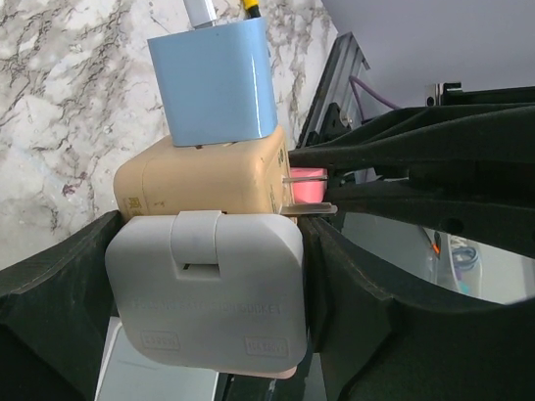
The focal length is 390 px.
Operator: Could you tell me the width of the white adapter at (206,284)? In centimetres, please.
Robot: My estimate is 6.3 centimetres.
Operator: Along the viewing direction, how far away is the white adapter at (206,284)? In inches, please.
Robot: The camera is 4.7 inches from the white adapter at (206,284).
